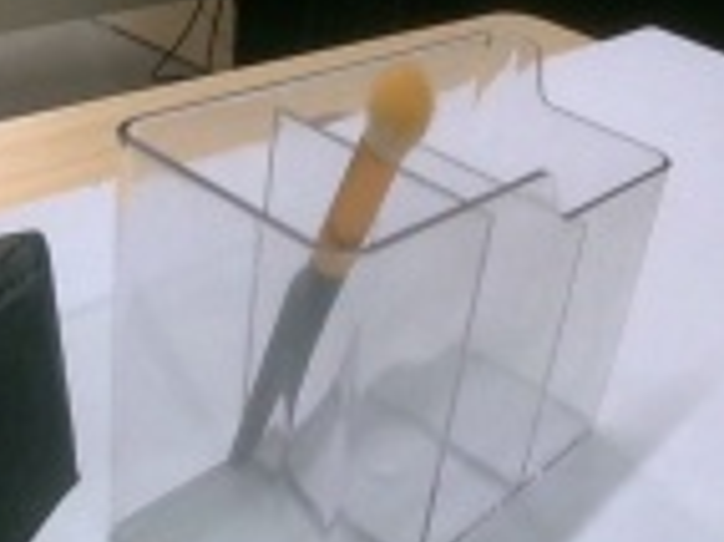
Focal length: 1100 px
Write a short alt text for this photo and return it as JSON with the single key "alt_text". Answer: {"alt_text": "A brush with a yellow-orange tip leaning inside a clear divided container on a white surface"}
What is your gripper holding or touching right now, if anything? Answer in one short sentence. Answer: Nothing can be seen held or touched by the gripper.
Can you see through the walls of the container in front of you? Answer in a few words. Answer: Yes, they are transparent.
Estimate, in the real 3D scene, the distance from the spot at (x=220, y=407) to the orange-tipped brush located at (x=346, y=235). Answer: I get 5.4 centimeters.
Which one is deeper in the image, the orange-tipped brush located at (x=346, y=235) or the spot at (x=508, y=129)? Answer: The spot at (x=508, y=129) is the more distant one.
